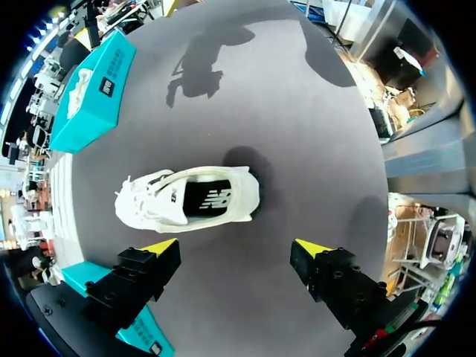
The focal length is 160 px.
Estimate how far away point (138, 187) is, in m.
0.238
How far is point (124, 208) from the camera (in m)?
0.231
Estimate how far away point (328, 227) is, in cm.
25.1
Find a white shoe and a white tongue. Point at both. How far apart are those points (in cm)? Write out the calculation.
White shoe: pixel (202, 197), depth ≈ 24.2 cm
White tongue: pixel (169, 198), depth ≈ 19.0 cm
Gap across the image ≈ 3.4 cm
Depth gap = 24.2 - 19.0 = 5.2 cm
Distance = √(gap across the image² + depth gap²) = √(3.4² + 5.2²) = 6.2 cm
